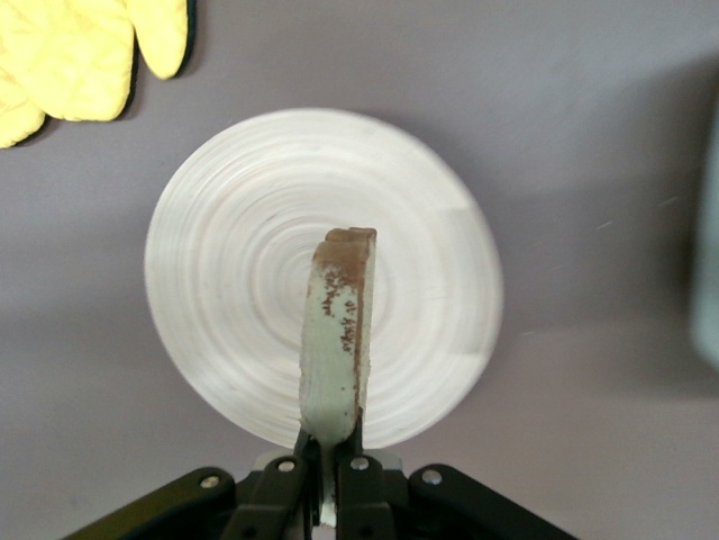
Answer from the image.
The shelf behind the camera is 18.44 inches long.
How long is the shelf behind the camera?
18.44 inches
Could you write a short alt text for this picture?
A black gripper holds a pale, brown-edged piece over a round whitish plate on a grey surface.
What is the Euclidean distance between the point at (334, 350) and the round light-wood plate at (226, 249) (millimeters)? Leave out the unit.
287
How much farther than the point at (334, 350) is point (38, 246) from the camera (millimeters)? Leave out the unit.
319
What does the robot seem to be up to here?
Placing or picking up a slice-like item at a plate
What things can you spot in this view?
There is a black gripper, a pale slab with a brown edge, a round whitish plate, part of a yellow padded item and a blurry pale blue-green object.
